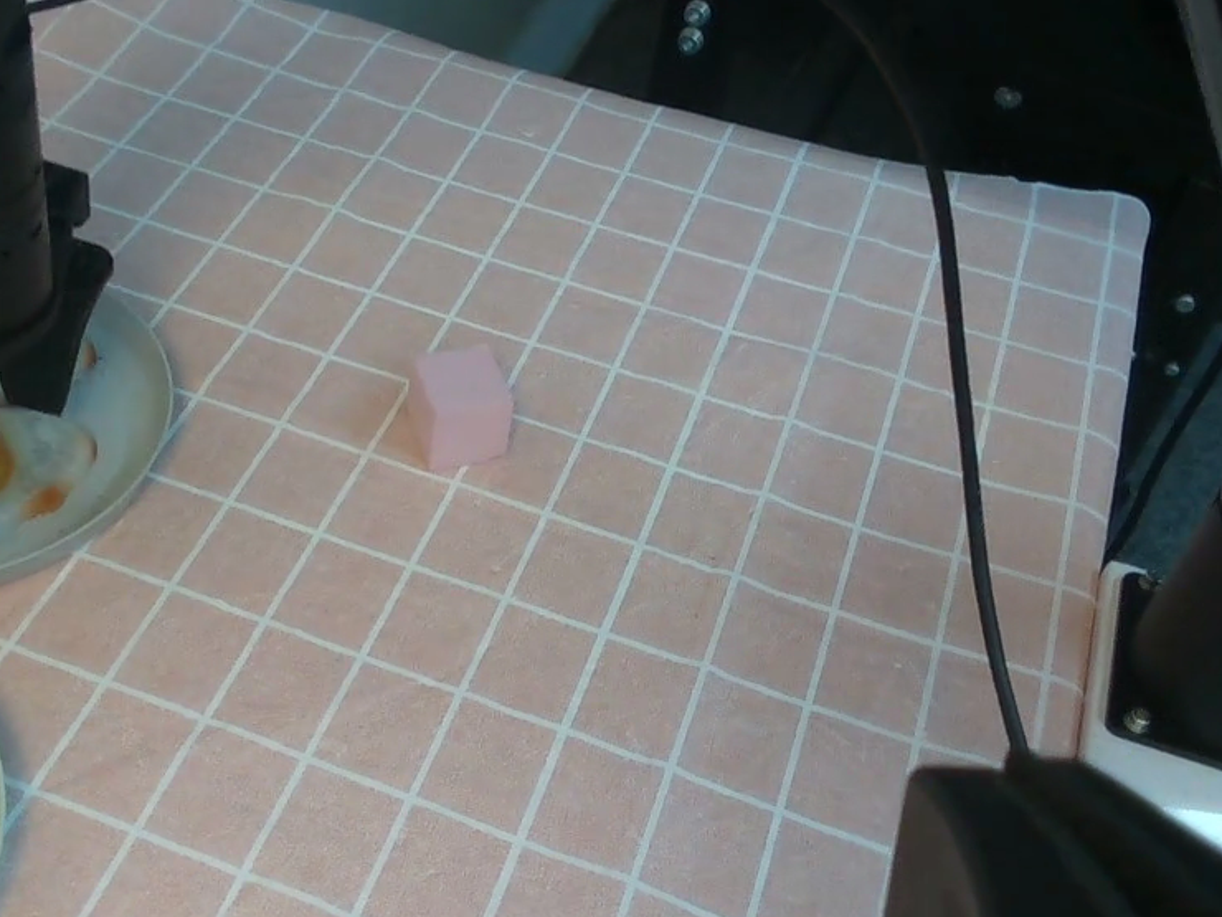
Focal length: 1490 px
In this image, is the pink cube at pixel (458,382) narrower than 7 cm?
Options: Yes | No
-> Yes
